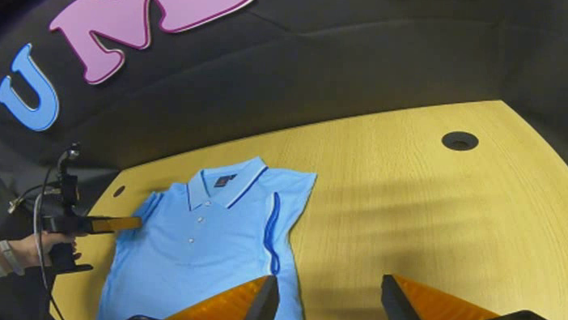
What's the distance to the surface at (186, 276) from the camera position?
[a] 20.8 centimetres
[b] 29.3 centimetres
b
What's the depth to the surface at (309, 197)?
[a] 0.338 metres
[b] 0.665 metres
a
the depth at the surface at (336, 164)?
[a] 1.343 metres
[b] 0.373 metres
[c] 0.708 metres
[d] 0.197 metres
b
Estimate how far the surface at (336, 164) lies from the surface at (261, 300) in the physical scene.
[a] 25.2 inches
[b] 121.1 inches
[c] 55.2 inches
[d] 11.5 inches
d
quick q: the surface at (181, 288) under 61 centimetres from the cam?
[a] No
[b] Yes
b
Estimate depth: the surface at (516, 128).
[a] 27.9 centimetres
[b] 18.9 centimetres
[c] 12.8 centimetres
a
